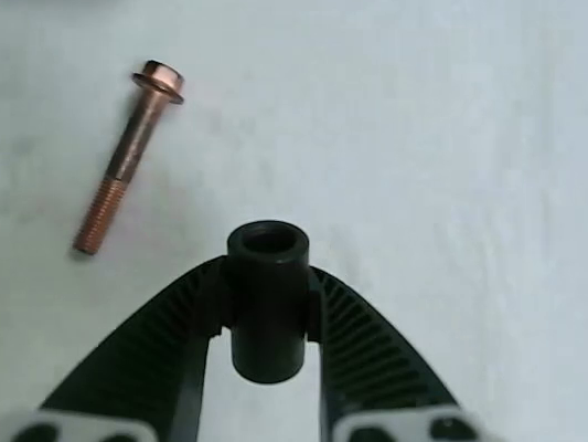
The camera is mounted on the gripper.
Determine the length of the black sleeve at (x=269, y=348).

about 1.7 inches

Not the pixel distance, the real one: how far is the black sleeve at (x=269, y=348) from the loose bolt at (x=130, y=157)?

about 3.7 inches

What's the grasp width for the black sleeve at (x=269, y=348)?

about 0.9 inches

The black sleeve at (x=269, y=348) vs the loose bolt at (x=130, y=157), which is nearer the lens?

the black sleeve

